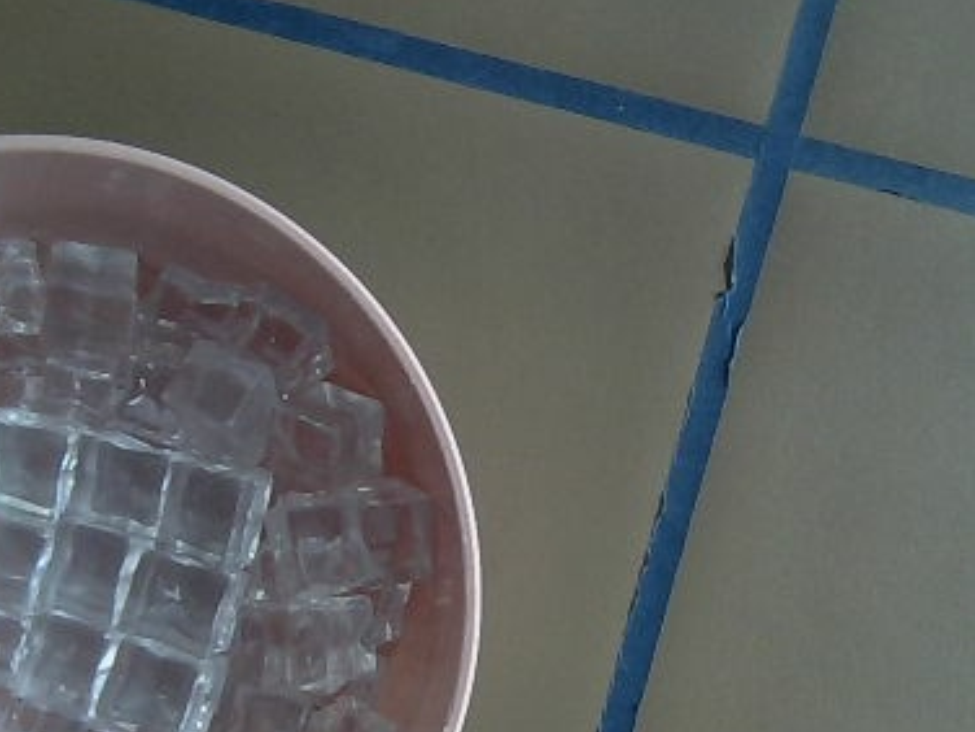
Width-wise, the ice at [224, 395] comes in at 2.7 centimetres.
